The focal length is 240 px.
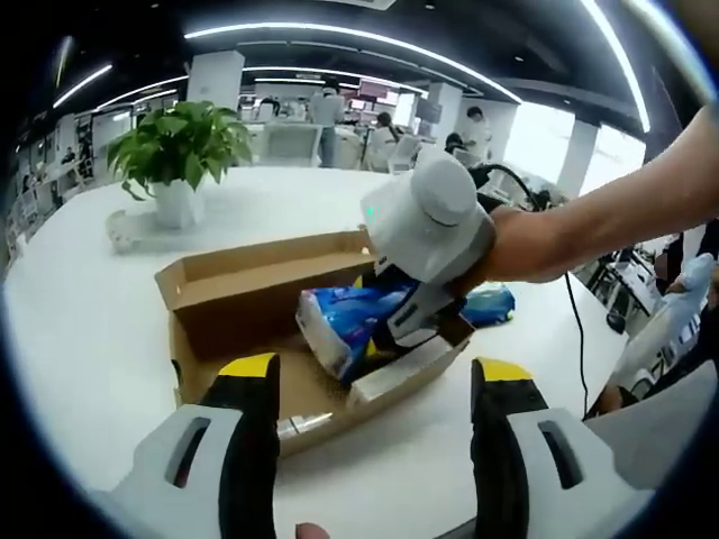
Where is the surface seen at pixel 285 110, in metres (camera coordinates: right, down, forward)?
(-1.919, -3.437, 4.429)

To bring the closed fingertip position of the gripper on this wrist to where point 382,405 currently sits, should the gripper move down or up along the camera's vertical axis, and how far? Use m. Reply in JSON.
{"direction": "down", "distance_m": 0.099}

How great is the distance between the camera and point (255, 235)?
1.561 feet

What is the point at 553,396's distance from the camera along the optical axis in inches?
9.73

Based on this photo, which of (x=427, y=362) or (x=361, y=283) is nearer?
(x=427, y=362)

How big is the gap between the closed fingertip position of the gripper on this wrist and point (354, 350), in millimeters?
80

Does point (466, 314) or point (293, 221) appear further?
point (293, 221)

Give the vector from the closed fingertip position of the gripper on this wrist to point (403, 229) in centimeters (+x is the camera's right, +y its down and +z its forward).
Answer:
(2.2, -6.8, 1.1)

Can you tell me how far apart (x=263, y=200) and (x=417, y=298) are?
23.70 inches

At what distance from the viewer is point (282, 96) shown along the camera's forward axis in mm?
4645

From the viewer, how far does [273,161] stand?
1701 mm

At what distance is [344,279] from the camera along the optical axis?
296 millimetres

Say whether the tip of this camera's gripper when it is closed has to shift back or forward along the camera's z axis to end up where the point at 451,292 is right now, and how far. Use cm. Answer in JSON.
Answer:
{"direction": "forward", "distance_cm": 4.4}

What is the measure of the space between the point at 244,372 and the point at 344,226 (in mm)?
510

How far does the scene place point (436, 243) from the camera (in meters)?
0.138

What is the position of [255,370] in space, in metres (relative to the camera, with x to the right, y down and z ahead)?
(-0.050, 0.048, 0.088)

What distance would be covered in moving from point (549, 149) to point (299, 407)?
5915 millimetres

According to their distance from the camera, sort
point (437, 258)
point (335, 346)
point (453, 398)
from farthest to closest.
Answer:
1. point (453, 398)
2. point (335, 346)
3. point (437, 258)

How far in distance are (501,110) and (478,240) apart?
6776mm

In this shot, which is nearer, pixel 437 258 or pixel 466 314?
pixel 437 258

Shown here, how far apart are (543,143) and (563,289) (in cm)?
539.6

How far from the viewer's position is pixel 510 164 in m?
4.623

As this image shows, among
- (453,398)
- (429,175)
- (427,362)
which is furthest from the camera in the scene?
(453,398)

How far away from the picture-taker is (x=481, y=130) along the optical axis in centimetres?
286.9

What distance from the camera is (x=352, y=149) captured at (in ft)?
9.949

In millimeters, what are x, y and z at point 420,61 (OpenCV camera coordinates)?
(1163, -4562, 3930)

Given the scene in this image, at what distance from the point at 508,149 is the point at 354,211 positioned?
5822mm
